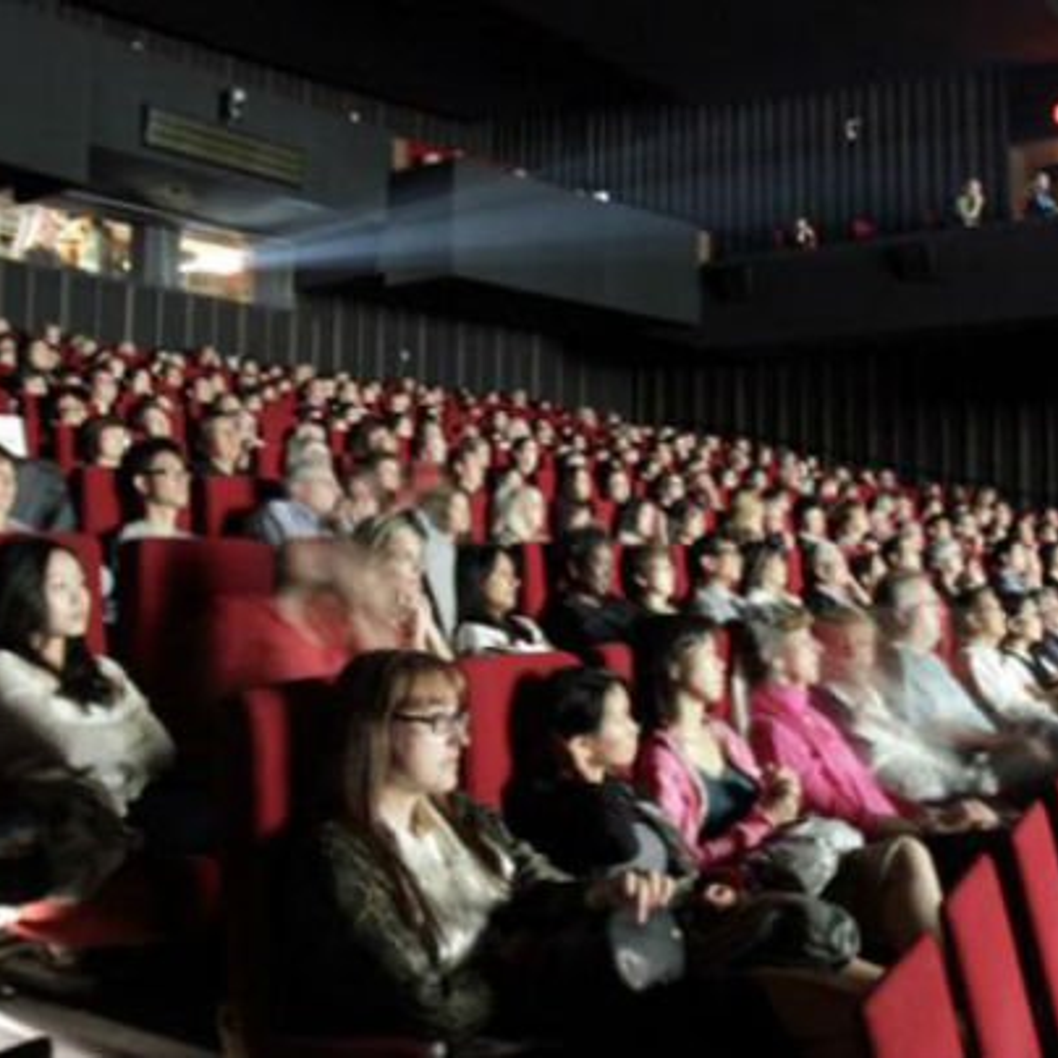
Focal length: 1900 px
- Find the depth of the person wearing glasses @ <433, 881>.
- 14.3 ft
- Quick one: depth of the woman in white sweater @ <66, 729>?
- 15.8 ft
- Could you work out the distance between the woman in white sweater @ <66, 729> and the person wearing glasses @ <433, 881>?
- 3.6 ft
